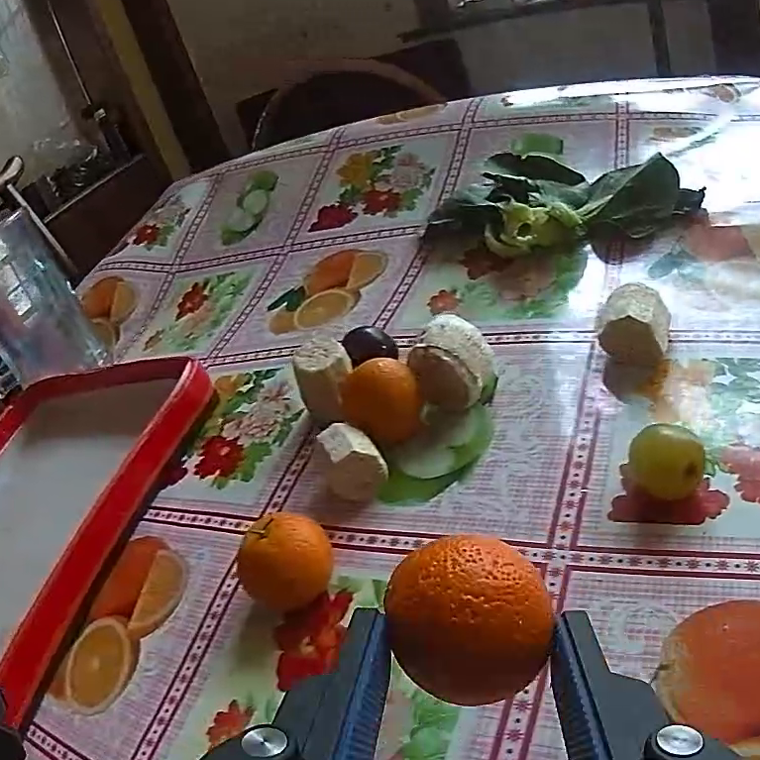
[request] If they were exactly equal in size, which would fill less of the frame: the yellow-green fruit located at (x=667, y=455) or the dark fruit located at (x=380, y=339)?
[A] the dark fruit [B] the yellow-green fruit
[reply] [A]
[request] If you reflected this image in a mirror held along its bottom edge, would the reflection show the dark fruit located at (x=380, y=339) to the left or right of the yellow-green fruit located at (x=667, y=455)?
[A] right [B] left
[reply] [B]
[request] From the camera's view, the dark fruit located at (x=380, y=339) is on which side of the yellow-green fruit located at (x=667, y=455): right or left?
[A] right [B] left
[reply] [B]
[request] With focus locked on the yellow-green fruit located at (x=667, y=455), does the dark fruit located at (x=380, y=339) sit behind the focus or in front of the focus?
[A] behind the focus [B] in front of the focus
[reply] [A]
